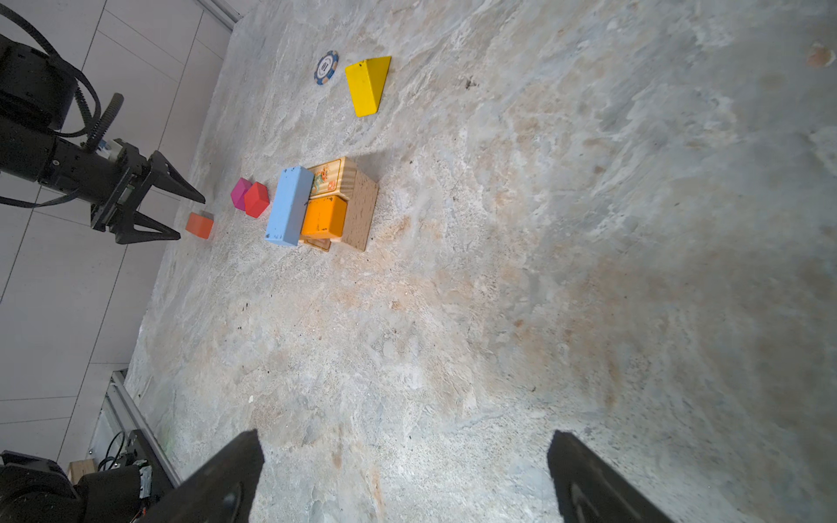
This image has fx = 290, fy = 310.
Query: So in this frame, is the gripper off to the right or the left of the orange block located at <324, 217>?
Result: Right.
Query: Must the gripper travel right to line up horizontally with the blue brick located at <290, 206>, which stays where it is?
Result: No.
